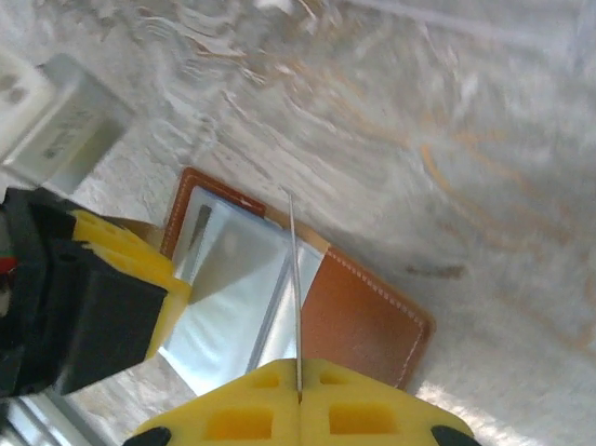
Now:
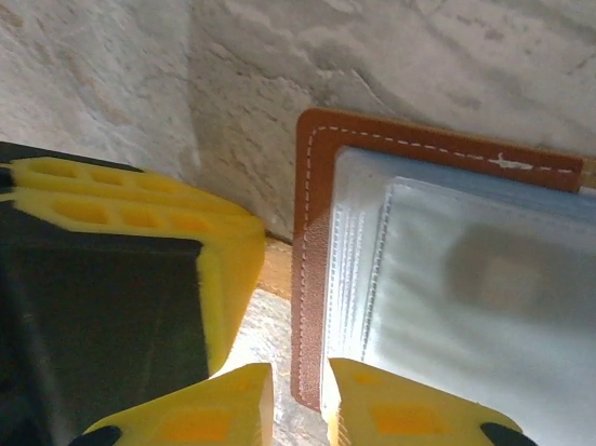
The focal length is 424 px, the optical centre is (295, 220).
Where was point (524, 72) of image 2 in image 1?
[252, 174]
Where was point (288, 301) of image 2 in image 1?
hidden
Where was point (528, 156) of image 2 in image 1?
[249, 201]
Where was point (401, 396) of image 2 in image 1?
on the gripper
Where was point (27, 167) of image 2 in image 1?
moved
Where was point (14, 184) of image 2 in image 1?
moved
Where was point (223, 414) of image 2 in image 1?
on the gripper
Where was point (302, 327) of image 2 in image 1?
hidden
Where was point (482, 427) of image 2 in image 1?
on the gripper
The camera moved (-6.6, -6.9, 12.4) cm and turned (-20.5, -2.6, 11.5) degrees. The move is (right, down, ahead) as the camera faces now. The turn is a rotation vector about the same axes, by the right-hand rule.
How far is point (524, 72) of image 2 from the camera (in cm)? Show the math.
In image 1: (252, 174)
Lens distortion: small
Without the rotation = (252, 174) rotated by (20.5, 2.6, -11.5) degrees = (242, 18)
Disparity in x = 242 − 524 = -282 px
Pixels from centre = 242 − 295 = -53 px
Depth = (focal length × move right − pixels from centre × move ahead) ÷ disparity = (424 × (-6.6) − (-53) × 12.4) ÷ (-282) = (-2798.4 − (-657.2)) ÷ (-282) = -2141.2 ÷ (-282) = 7.6 cm
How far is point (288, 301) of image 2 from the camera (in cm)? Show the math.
In image 1: hidden, so can't triangulate
Depth by eye ≈ 13.5 cm
